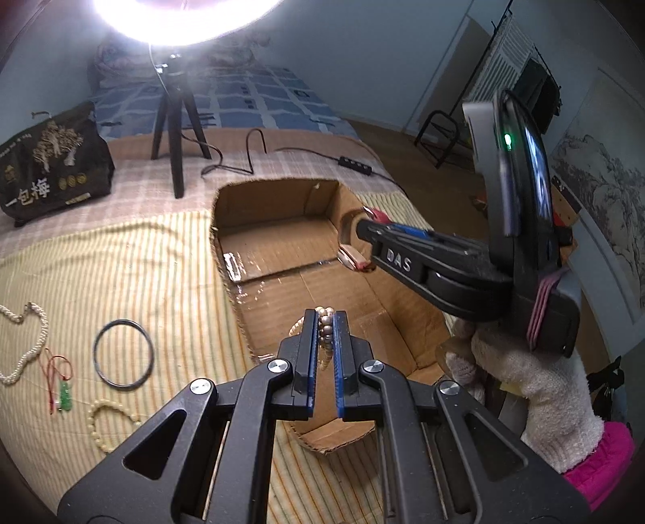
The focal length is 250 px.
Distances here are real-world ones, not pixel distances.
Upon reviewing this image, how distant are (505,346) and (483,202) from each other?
5.574ft

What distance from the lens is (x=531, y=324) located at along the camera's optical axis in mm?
69

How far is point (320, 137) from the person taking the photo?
543 mm

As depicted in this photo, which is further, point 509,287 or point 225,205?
point 225,205

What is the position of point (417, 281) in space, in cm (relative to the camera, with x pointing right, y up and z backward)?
(4.3, -1.3, -10.8)

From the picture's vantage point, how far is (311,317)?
0.112 m

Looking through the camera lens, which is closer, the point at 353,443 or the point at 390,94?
the point at 353,443

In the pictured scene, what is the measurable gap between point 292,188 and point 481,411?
289 millimetres

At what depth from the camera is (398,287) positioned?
267mm

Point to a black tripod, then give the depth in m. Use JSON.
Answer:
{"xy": [175, 133], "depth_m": 0.266}

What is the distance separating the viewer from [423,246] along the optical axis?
0.122 m

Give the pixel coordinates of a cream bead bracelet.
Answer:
[103,419]

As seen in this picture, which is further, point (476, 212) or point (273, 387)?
point (476, 212)

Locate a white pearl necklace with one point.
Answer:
(43, 328)

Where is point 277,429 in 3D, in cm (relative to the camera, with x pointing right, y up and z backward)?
(-3.9, -15.2, -17.4)

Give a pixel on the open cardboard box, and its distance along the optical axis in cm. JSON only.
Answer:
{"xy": [282, 226], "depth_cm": 31.5}

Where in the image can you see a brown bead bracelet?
(325, 327)

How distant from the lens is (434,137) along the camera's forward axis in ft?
6.661

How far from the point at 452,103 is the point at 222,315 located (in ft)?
8.165

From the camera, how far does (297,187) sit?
0.298 metres

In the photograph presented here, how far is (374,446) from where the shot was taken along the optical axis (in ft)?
0.597

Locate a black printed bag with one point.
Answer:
(53,165)

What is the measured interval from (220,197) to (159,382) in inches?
7.70
